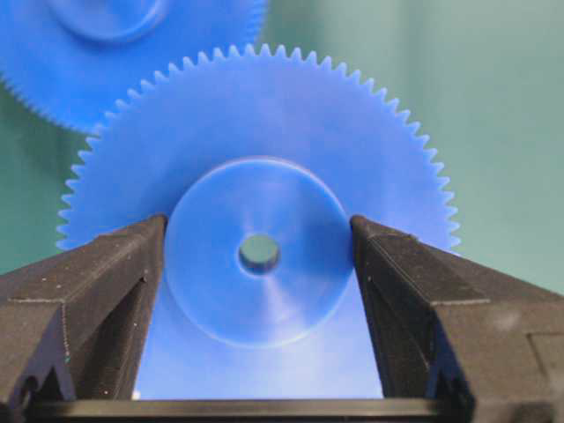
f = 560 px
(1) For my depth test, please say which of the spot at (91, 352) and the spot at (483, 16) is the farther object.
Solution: spot at (483, 16)
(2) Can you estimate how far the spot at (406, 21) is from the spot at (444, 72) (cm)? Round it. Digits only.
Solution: 4
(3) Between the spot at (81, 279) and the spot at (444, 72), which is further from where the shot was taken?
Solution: spot at (444, 72)
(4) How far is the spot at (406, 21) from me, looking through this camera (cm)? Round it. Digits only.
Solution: 34
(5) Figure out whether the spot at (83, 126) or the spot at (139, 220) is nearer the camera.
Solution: spot at (139, 220)
